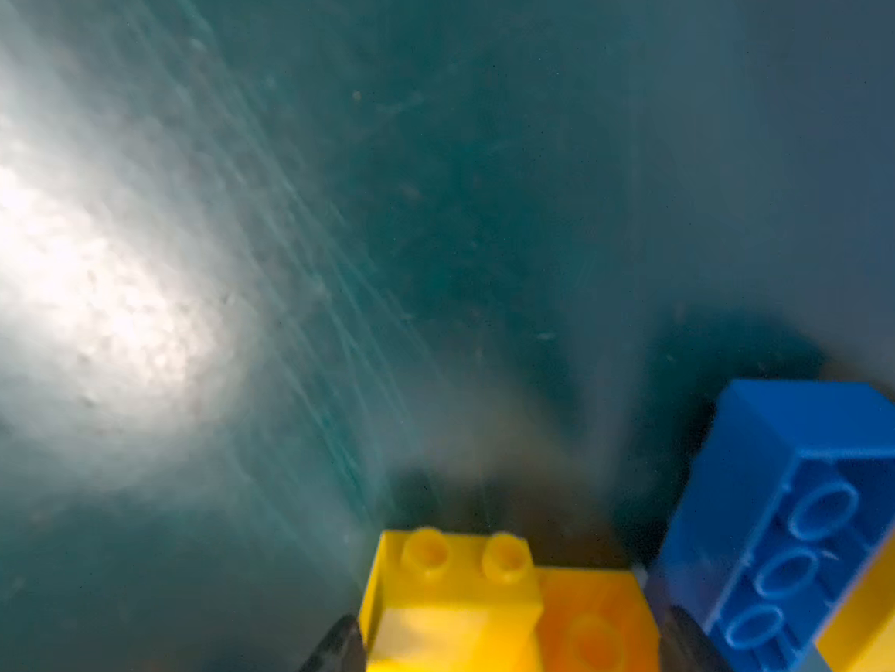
### Suppose the planner flips the frame vertically. Which side, left or right, holds the blue brick near (815, 465)?
right

### Of the gripper's left or right sides in the wrist camera view, which one has the blue brick near (815, 465)?
right

